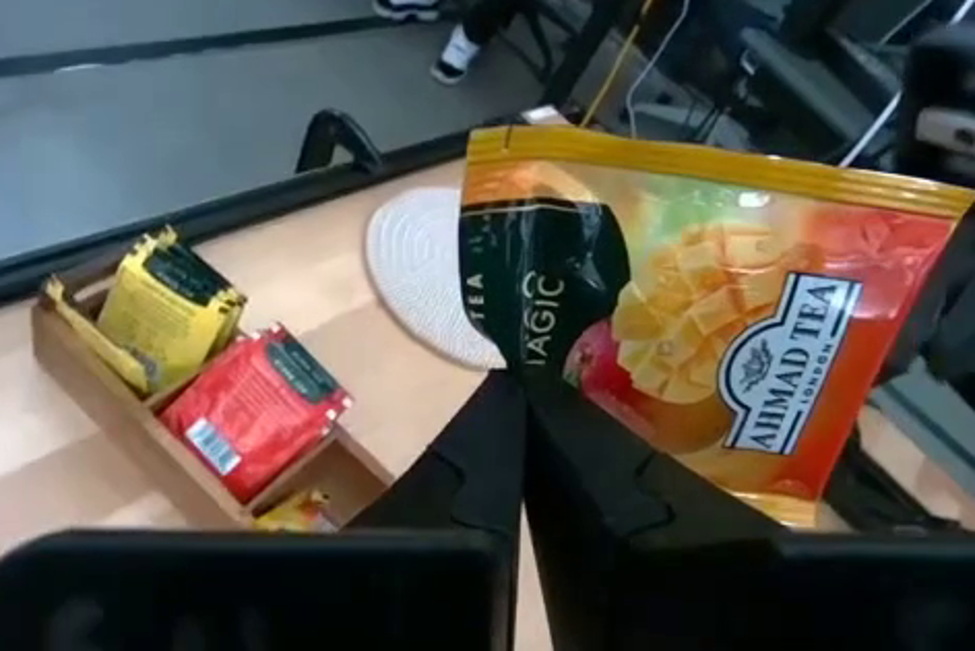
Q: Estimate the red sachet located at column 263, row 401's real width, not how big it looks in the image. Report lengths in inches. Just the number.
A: 3.1
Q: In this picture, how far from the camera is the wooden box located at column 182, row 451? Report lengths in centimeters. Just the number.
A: 34.0
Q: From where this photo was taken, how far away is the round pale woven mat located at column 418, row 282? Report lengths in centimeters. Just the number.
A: 54.1
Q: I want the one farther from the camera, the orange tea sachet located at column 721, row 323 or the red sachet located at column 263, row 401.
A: red sachet
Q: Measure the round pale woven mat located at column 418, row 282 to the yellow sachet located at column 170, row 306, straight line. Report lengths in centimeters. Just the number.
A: 21.4
